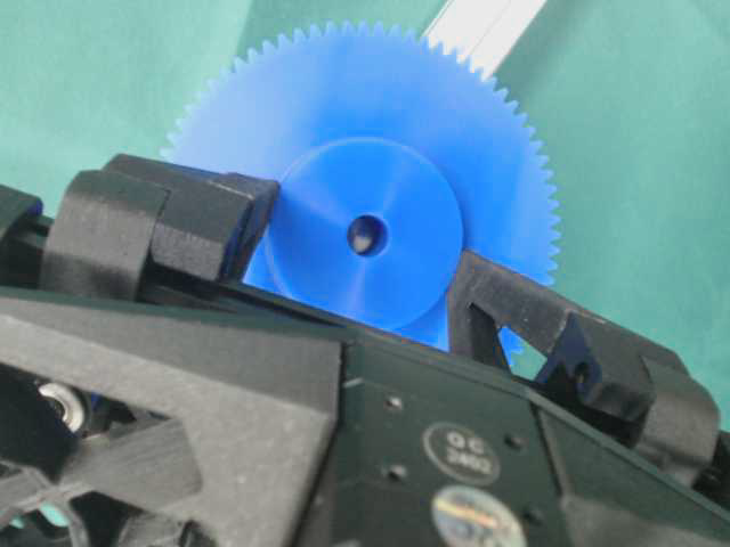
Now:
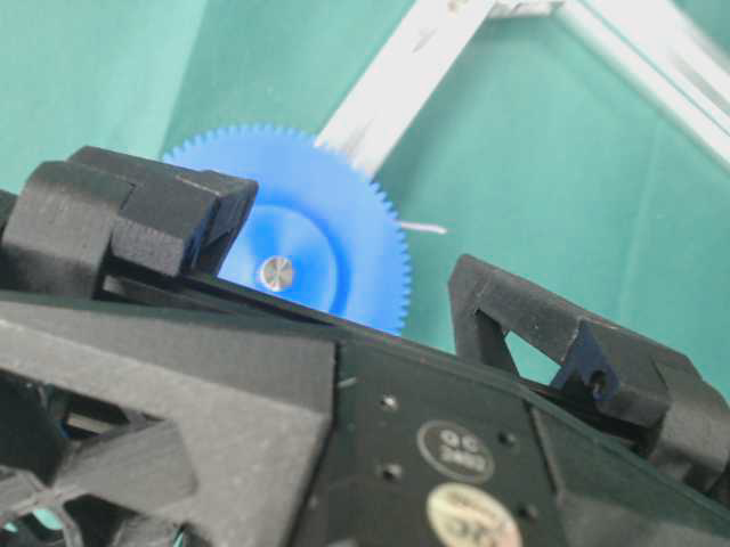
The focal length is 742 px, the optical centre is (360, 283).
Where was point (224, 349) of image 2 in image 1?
moved
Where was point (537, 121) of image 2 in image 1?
[623, 52]
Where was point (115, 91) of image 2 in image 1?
[111, 21]
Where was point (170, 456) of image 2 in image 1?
moved
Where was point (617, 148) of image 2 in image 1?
[720, 86]
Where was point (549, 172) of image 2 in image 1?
[635, 116]
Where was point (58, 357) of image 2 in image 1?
moved
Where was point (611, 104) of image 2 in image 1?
[716, 30]
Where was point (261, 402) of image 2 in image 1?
moved
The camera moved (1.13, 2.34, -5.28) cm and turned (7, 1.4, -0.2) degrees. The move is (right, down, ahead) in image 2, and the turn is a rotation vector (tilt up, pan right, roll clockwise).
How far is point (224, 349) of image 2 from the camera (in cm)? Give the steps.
In image 1: it moved, so can't triangulate
Depth ≈ 9.9 cm
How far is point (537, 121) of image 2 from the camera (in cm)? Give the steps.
In image 1: (623, 52)
Lens distortion: small
With the camera's turn undone = (623, 52) rotated by (-7, -1.4, 0.2) degrees = (596, 151)
Shift in x = 596 - 537 = 59 px
Pixels from centre = 596 - 360 = 236 px
Depth = (focal length * move right - pixels from centre * move ahead) / shift = (742 * 1.13 - 236 * (-5.28)) / 59 = (838.46 - (-1246.08)) / 59 = 2084.54 / 59 = 35.3 cm
